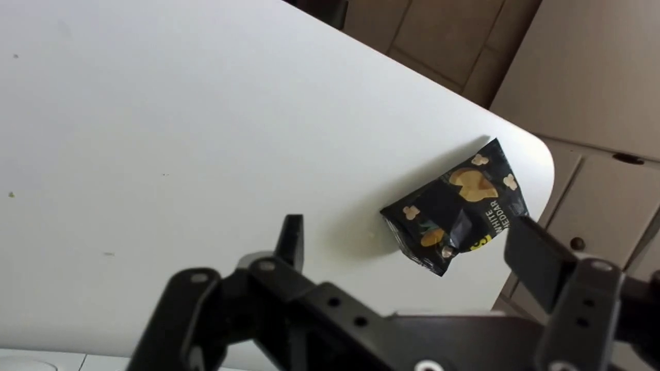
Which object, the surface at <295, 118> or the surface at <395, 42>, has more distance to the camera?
surface at <395, 42>
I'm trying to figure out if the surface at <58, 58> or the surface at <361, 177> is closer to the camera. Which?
surface at <58, 58>
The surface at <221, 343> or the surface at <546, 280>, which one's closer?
surface at <221, 343>
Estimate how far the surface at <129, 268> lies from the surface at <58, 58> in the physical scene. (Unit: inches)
8.2
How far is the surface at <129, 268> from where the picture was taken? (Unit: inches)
15.5
